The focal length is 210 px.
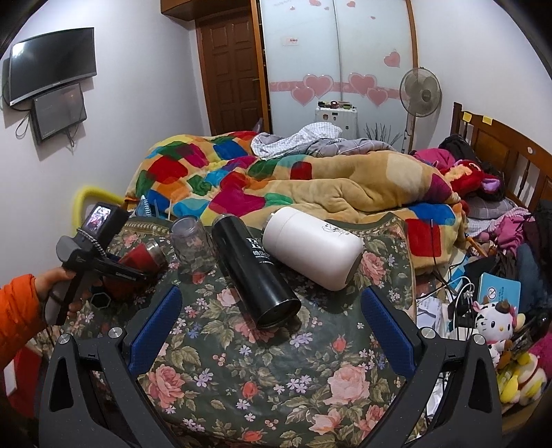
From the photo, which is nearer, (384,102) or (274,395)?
(274,395)

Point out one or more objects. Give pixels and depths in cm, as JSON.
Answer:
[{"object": "black flask", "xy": [255, 272], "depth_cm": 26.8}, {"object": "colourful blanket", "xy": [276, 186], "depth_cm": 71.7}, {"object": "dark green cup", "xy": [102, 299], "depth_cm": 28.7}, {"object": "white flask", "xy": [314, 255], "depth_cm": 26.9}, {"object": "red cup", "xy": [141, 257], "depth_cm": 32.4}]

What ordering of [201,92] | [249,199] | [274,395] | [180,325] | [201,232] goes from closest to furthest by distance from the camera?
1. [274,395]
2. [180,325]
3. [201,232]
4. [249,199]
5. [201,92]

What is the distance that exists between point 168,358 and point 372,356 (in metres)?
0.276

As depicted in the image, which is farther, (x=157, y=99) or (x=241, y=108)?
(x=241, y=108)

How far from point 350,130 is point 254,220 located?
148.7 centimetres

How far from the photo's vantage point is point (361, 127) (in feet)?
5.952

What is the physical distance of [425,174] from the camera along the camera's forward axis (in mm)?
522

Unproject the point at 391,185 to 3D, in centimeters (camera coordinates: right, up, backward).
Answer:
(36.1, 12.5, -54.6)

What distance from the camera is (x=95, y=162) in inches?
43.29

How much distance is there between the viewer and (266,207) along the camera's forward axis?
0.608 meters

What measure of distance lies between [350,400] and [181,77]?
9.736 ft

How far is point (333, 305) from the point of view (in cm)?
28.0

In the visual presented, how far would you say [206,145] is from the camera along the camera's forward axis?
97.6cm

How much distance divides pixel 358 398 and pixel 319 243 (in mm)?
209

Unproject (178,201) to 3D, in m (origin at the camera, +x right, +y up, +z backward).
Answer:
(-0.314, 0.094, -0.692)

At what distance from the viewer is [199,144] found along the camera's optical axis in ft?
3.151

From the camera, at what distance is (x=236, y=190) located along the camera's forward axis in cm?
68.7
